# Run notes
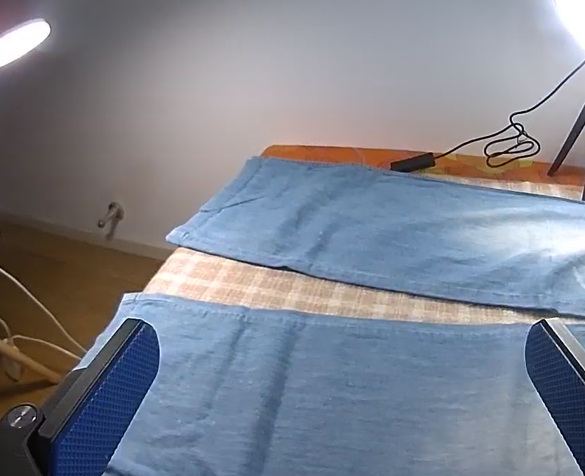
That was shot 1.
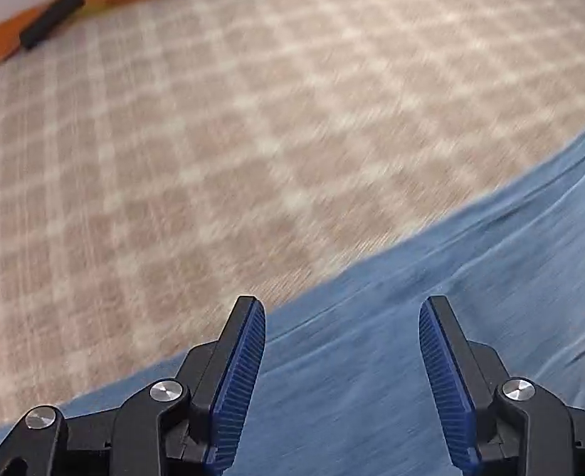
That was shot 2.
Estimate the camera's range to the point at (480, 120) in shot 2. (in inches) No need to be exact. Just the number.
11
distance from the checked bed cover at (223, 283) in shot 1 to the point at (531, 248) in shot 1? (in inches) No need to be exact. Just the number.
14
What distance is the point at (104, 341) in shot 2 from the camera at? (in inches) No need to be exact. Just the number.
9
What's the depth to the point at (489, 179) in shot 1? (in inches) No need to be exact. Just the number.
26
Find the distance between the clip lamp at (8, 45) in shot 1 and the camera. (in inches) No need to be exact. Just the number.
14
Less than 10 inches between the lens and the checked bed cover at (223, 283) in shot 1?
nope
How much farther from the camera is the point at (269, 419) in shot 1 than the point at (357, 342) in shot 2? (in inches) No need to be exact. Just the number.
5
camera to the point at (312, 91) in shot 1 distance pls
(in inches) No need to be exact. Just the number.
28
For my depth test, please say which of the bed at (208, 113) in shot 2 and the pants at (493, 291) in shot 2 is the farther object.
bed
